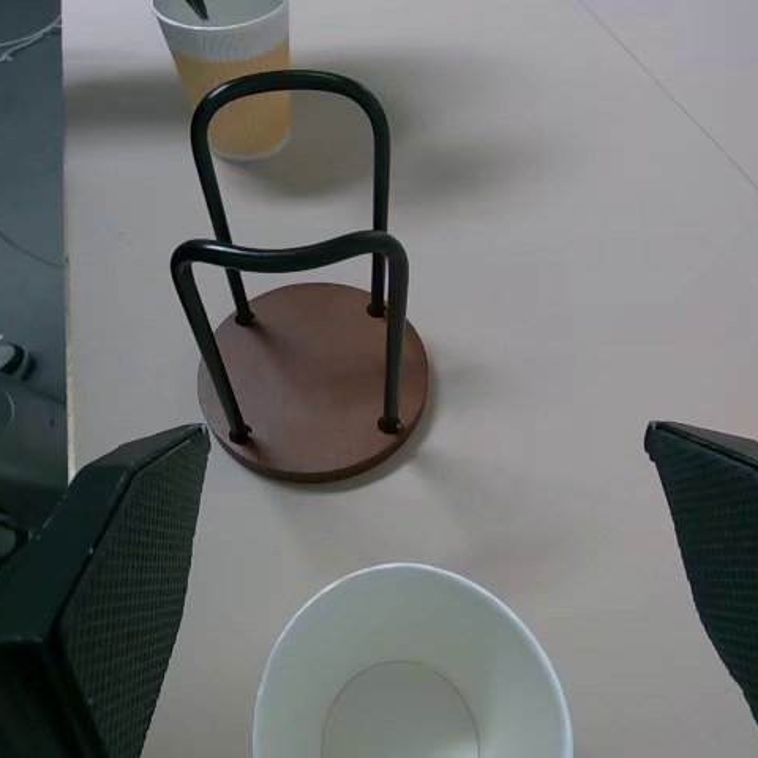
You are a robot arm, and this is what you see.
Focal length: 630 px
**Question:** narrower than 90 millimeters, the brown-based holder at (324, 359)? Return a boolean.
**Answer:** true

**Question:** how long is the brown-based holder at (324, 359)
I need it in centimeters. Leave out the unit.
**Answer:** 15.7

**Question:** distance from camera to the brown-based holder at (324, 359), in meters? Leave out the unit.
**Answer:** 0.291

